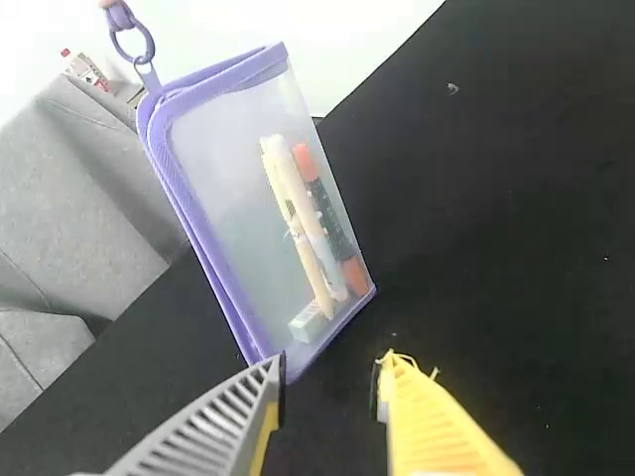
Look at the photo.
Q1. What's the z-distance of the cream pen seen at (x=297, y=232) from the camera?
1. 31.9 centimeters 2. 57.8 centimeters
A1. 1

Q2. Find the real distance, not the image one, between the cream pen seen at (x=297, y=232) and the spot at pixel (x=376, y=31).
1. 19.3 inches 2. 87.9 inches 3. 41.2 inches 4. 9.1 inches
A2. 3

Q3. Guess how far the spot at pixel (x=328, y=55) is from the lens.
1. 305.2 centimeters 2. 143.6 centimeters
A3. 2

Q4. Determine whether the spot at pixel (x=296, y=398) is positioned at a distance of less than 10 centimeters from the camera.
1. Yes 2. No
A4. 2

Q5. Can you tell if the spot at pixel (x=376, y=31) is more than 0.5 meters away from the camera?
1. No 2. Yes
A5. 2

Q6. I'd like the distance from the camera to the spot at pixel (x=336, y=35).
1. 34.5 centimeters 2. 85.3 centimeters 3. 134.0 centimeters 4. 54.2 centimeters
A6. 3

